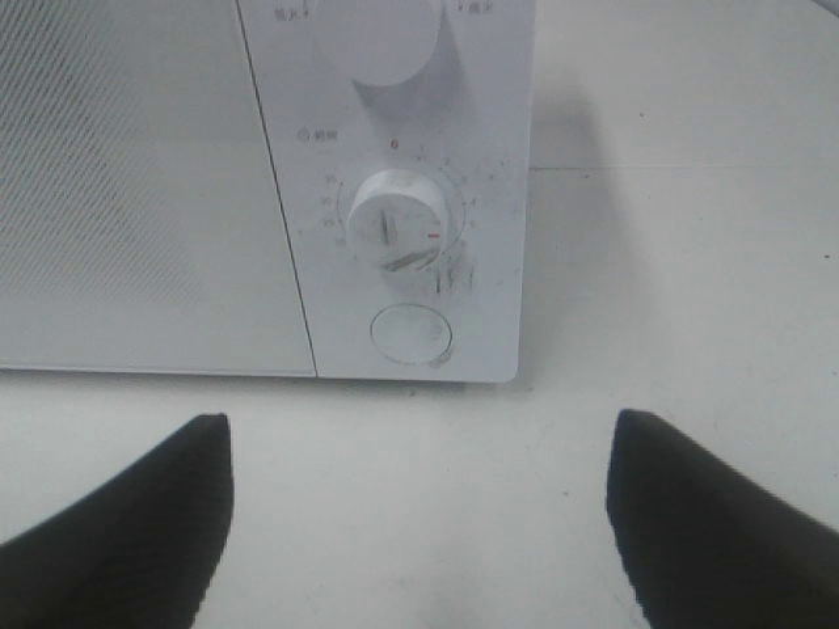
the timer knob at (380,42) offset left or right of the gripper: 0.009m left
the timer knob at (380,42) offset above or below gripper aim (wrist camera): 0.071m up
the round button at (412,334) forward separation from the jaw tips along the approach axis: 0.161m
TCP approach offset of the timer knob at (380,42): 0.108m
